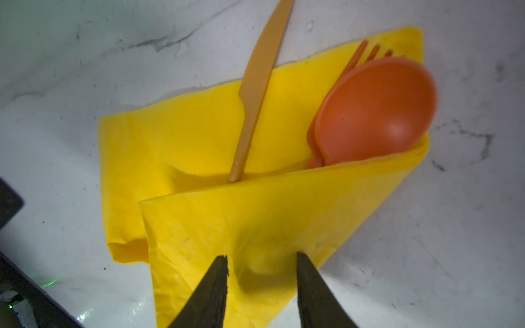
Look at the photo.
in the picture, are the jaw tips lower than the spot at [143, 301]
no
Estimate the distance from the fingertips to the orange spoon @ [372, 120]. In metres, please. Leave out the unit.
0.08
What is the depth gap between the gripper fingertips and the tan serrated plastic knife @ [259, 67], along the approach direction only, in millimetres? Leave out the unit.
47
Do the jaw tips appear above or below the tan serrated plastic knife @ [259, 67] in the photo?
below
